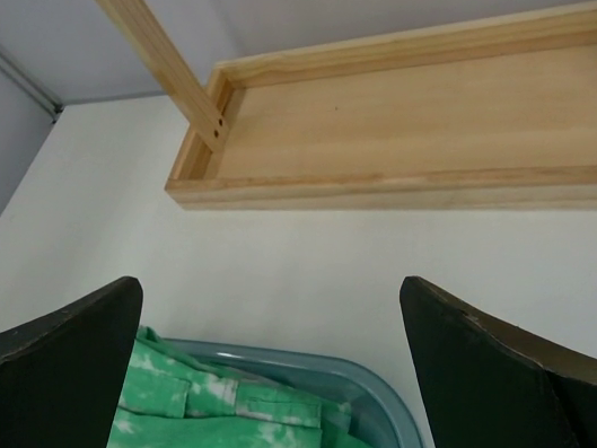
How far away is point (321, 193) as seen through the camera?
505mm

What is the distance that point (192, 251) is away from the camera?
57.1 cm

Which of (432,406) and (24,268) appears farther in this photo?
(24,268)

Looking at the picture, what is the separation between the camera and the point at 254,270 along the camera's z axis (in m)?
0.525

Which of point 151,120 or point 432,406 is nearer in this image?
point 432,406

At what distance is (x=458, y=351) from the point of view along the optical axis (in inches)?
4.18

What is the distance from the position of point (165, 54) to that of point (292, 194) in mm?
227

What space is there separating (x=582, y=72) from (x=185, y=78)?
1.528ft

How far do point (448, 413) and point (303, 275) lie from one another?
38.9 centimetres

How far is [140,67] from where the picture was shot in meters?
0.767

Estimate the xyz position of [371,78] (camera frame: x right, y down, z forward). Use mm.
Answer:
(100, -200, 611)

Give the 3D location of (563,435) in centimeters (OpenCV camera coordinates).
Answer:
(4.1, 3.2, 6.9)

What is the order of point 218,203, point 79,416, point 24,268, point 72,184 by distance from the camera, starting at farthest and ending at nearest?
point 72,184
point 24,268
point 218,203
point 79,416

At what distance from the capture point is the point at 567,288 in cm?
40.4

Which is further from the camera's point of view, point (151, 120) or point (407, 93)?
point (151, 120)

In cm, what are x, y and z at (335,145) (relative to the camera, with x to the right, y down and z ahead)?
(4.7, -10.2, 57.3)

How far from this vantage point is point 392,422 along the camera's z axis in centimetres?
32.0

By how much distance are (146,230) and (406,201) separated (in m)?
0.361

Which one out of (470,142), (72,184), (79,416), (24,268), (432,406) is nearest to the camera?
(79,416)

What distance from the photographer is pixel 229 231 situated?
0.567 m

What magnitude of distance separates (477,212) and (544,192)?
6.6 cm

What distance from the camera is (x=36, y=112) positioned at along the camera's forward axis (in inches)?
35.45

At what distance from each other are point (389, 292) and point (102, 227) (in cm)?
44.2
